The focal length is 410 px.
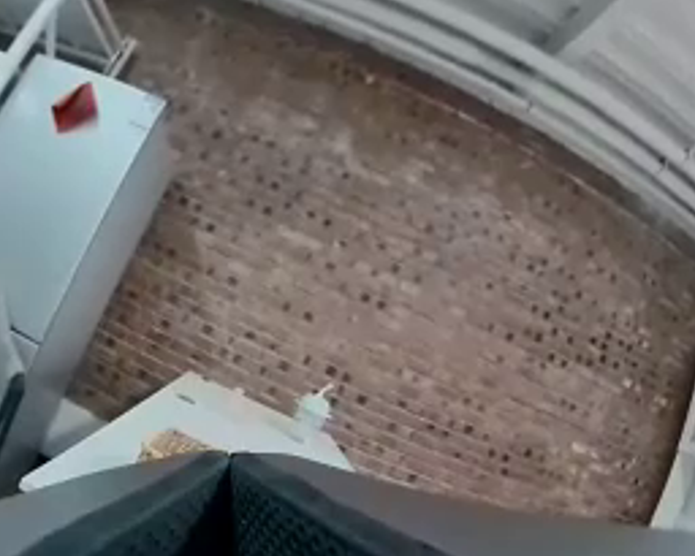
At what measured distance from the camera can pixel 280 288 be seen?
1.760 meters

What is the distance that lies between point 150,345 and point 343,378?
842 mm

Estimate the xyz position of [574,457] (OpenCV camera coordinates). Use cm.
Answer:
(122.0, 92.4, 208.4)

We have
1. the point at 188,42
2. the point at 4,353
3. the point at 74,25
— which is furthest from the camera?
the point at 188,42

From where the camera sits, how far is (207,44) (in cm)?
179.3

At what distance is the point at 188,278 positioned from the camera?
1.651 metres

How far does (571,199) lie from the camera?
2.238m

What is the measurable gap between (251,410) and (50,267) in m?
0.805

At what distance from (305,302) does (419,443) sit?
2.710 ft

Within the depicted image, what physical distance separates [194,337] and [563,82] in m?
2.015

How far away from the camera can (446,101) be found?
2101mm

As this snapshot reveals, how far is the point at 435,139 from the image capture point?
2.051 m

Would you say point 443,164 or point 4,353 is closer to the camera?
point 4,353

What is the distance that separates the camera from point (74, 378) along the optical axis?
4.799 ft

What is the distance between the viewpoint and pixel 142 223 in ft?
4.852

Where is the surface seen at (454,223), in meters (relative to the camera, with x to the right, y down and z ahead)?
(0.518, -0.255, 2.020)

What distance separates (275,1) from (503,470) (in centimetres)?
262.3

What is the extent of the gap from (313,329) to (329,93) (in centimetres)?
114.2

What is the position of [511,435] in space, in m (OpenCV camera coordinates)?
(0.816, 0.754, 1.990)

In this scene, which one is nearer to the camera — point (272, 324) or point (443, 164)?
point (272, 324)

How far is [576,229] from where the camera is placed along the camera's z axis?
2.223 metres

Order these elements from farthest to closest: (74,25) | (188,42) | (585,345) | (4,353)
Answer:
(585,345), (188,42), (74,25), (4,353)

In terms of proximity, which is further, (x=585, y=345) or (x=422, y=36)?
(x=585, y=345)
